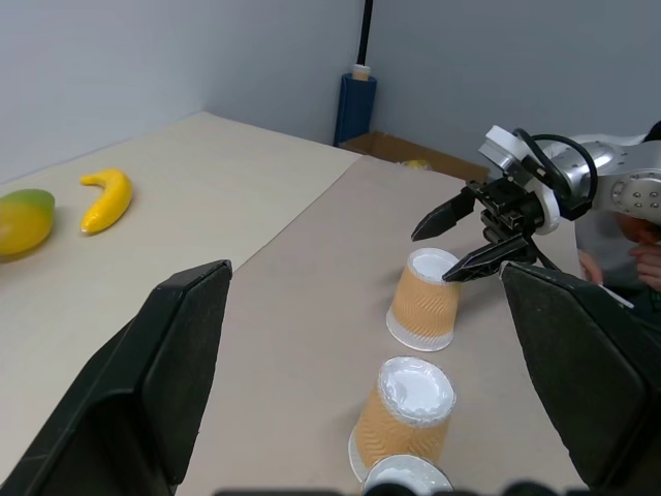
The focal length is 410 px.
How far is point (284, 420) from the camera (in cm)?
31.5
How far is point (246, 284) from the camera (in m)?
0.448
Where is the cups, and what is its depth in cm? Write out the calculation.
Pixel: (425, 300)
Endpoints: (415, 350), (433, 248)
Span in pixels = √((433 − 415)² + (350 − 248)²) = 104 px
True span ≈ 9.9 cm
Distance = focal length × true span ÷ span in pixels = 410 × 9.9 ÷ 104 = 39.0 cm
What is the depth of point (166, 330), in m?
0.067
